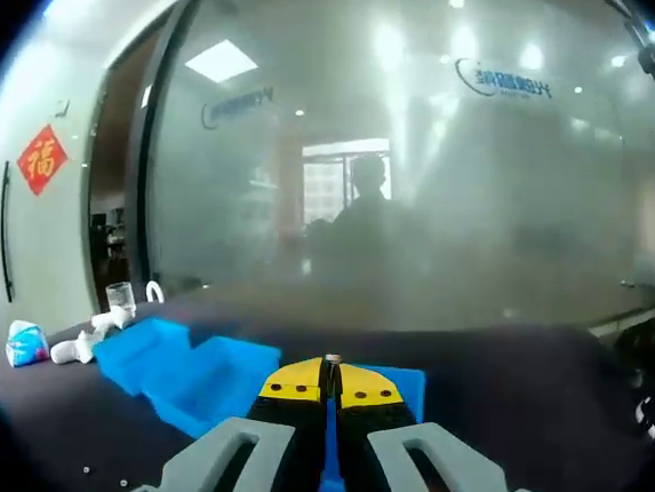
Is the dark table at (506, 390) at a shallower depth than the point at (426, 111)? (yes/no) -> yes
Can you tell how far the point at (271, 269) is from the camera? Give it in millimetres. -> 525 mm
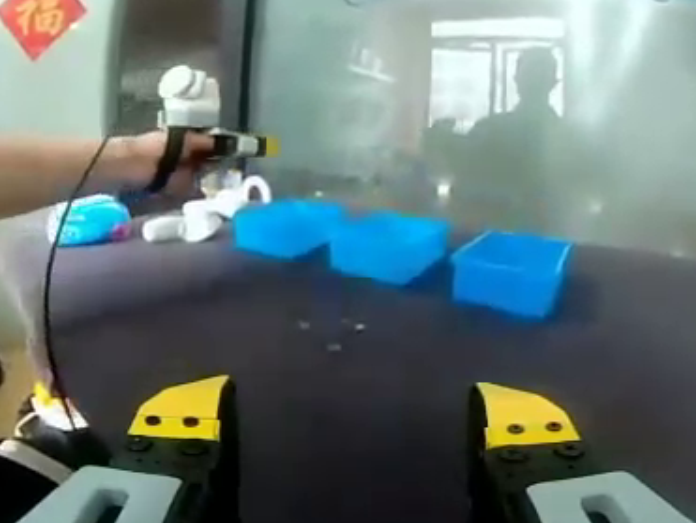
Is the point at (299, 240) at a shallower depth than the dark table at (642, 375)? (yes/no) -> no
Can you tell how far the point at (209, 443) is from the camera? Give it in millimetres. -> 79 mm
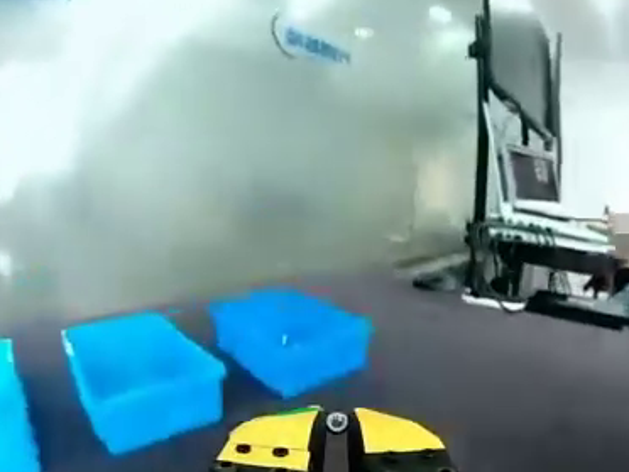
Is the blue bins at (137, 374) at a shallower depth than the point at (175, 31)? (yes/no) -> yes
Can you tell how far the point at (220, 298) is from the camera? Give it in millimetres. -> 616 mm
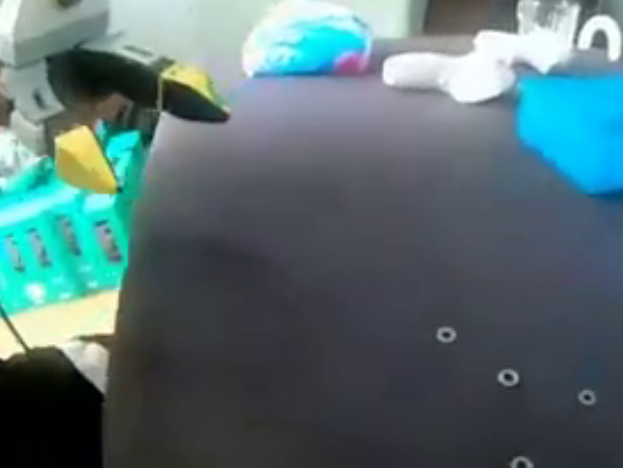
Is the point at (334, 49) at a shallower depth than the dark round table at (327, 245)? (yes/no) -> no
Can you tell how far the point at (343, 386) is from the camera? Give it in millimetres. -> 221 mm
